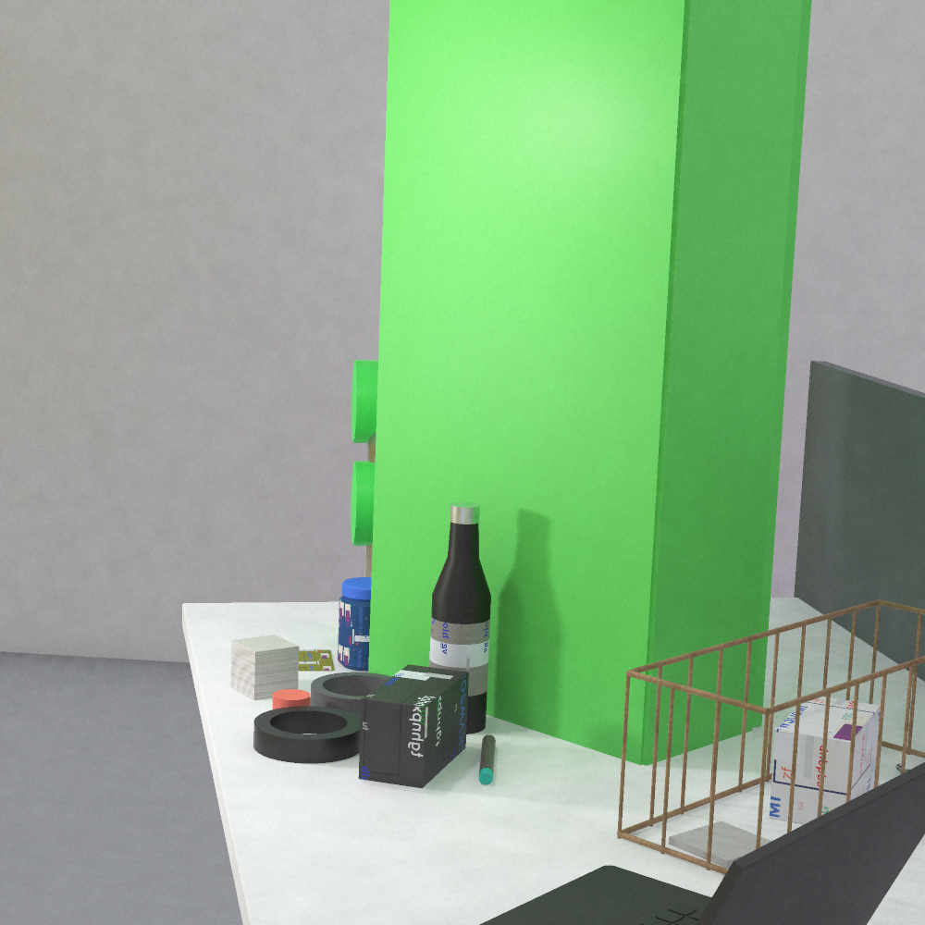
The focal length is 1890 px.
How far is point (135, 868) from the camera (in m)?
3.91
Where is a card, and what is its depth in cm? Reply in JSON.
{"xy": [315, 659], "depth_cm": 215.7}
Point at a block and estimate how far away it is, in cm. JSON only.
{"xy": [264, 666], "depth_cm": 199.7}
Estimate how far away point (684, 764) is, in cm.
170.0
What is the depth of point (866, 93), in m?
5.03
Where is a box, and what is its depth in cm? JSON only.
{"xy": [814, 758], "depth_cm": 168.1}
